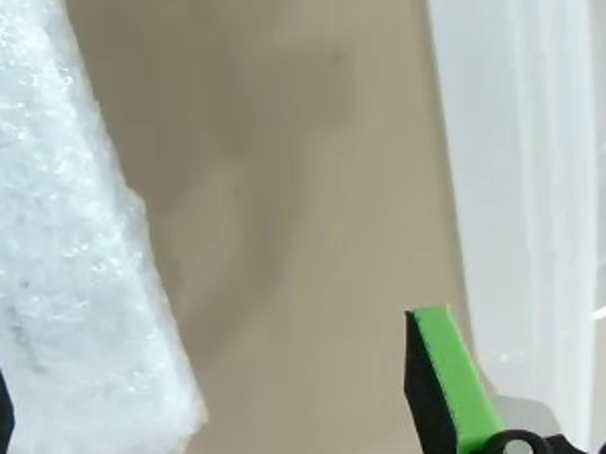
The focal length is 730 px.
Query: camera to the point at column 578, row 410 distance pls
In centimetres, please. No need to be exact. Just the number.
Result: 22
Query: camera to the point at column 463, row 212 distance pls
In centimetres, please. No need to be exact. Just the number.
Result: 29
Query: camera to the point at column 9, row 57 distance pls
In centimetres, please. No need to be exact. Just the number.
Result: 14
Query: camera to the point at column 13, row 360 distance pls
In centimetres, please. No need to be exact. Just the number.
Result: 16
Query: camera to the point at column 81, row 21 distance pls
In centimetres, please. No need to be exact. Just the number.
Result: 21
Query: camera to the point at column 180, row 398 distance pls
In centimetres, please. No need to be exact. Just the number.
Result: 19
